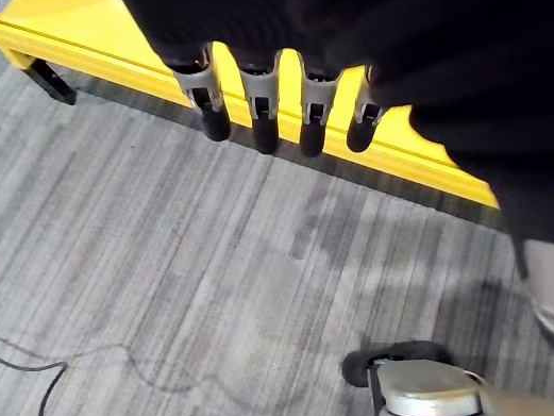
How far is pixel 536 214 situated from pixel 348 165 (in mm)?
603

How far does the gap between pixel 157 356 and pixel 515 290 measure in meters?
0.647

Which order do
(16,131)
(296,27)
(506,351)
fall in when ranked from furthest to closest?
1. (16,131)
2. (506,351)
3. (296,27)

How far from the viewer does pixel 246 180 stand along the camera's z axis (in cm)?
67.0

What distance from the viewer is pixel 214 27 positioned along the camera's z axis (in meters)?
0.077

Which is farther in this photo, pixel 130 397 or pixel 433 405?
pixel 130 397

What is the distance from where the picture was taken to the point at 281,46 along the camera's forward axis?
0.079 meters

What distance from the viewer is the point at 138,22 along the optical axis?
8.1 cm

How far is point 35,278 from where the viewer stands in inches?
25.41

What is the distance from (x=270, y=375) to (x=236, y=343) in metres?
0.080

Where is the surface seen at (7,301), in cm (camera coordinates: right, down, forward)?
(-49.4, 17.4, 63.7)

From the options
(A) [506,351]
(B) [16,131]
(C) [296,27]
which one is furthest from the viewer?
(B) [16,131]

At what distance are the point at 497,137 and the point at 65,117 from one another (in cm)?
86.0

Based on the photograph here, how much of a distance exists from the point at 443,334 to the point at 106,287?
615 millimetres

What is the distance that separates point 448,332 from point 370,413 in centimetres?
19.3

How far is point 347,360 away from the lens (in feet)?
1.835

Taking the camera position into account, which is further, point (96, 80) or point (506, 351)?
point (96, 80)

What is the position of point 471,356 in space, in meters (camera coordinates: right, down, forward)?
(0.337, 0.258, 0.542)

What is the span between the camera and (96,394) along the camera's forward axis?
1.903ft

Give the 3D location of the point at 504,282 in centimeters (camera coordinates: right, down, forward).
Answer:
(41.3, 13.5, 56.9)

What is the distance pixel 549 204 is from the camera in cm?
6.8

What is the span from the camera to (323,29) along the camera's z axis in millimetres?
65
